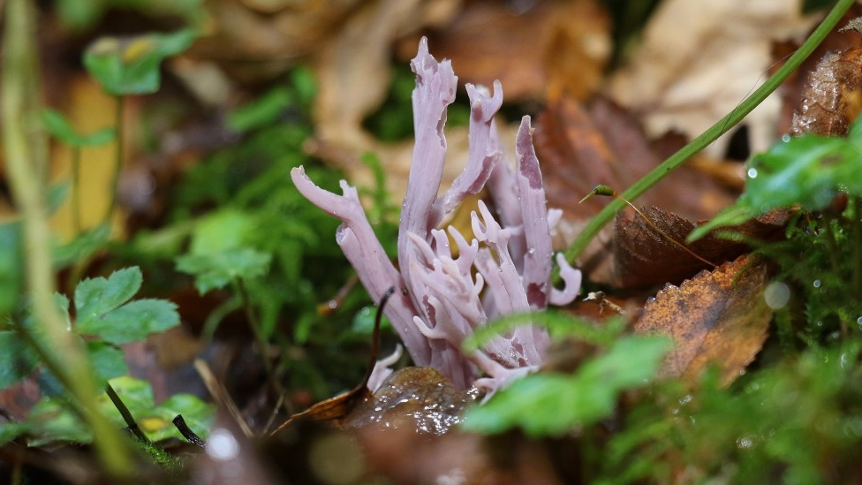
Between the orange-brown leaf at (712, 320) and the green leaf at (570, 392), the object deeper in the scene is the orange-brown leaf.
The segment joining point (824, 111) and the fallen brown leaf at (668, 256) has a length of 4.0cm.
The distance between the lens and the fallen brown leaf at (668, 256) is 21.8cm.
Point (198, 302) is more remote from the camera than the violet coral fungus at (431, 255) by 8.1cm.
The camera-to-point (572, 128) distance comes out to 29.8cm.
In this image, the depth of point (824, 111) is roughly 21.6cm.
